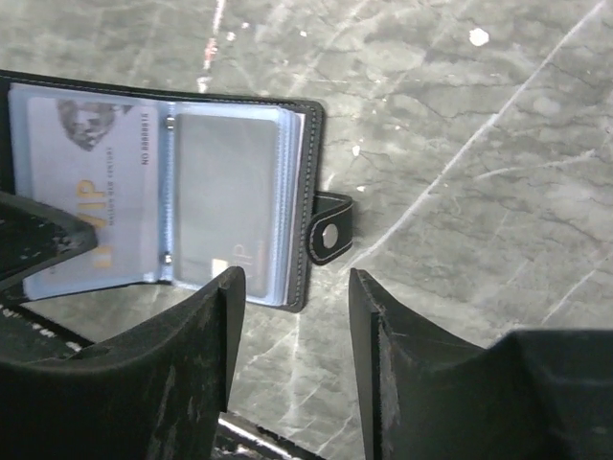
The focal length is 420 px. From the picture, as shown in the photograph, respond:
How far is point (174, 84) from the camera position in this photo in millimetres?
211

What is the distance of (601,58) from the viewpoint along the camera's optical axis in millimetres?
160

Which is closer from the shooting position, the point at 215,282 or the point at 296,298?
the point at 215,282

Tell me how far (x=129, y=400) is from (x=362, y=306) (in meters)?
0.074

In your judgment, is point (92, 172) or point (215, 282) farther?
point (92, 172)

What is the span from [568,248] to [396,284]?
0.076 meters

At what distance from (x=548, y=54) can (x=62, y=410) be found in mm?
194

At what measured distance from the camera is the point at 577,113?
0.166 m

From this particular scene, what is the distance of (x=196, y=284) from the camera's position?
22.1 centimetres

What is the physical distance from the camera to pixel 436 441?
0.058 meters

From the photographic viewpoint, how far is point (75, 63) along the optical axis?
22.5cm

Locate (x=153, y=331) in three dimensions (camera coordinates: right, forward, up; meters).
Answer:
(-0.033, 0.090, -0.022)

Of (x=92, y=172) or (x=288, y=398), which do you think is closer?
(x=92, y=172)

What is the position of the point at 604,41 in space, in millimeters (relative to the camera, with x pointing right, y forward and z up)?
(116, 158, 73)

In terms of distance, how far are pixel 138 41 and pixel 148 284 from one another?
12.9 cm

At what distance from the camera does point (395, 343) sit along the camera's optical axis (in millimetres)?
80

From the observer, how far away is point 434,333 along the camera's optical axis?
8.6 centimetres

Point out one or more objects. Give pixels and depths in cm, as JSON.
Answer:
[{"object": "grey credit card", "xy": [229, 206], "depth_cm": 20.3}]
